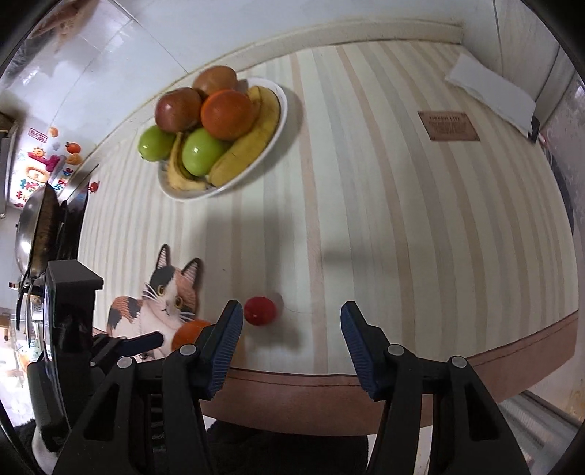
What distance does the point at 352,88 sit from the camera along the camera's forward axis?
241 millimetres

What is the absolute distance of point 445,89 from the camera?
19.8cm

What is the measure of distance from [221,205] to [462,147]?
296 mm

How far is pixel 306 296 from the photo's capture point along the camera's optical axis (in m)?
0.208

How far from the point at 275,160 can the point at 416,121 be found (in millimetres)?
179

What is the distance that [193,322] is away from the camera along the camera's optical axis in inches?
8.27

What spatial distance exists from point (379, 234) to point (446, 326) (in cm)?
11.0

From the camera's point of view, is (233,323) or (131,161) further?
(131,161)

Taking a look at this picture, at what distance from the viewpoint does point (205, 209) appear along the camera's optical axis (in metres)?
0.269

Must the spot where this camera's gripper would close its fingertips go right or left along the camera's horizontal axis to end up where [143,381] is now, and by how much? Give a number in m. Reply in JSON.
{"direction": "left", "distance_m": 0.053}

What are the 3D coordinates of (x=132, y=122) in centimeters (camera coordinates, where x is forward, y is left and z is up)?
(38.3, 38.3, 30.4)

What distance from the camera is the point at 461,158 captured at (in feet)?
0.595

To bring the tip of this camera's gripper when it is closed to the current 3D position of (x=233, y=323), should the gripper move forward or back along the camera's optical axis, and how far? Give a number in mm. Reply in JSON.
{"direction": "back", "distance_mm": 32}

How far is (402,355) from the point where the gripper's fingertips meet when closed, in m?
0.074

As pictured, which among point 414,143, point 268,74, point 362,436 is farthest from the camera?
point 268,74

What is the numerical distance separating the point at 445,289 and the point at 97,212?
0.668 m

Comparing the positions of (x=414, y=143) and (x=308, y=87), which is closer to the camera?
(x=414, y=143)

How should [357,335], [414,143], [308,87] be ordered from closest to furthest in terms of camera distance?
[357,335]
[414,143]
[308,87]

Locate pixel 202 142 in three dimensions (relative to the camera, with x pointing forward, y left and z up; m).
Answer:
(0.222, 0.100, 0.119)

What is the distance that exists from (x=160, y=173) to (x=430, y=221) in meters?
0.344

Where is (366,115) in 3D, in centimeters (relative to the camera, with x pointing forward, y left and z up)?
(22.7, -9.1, 15.9)

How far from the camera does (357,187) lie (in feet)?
0.701

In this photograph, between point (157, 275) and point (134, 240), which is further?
point (134, 240)

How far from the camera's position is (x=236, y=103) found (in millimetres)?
188

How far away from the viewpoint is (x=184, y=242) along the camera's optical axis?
270 millimetres

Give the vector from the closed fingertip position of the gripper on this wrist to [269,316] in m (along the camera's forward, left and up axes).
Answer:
(0.071, 0.020, -0.026)

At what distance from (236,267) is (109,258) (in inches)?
12.24
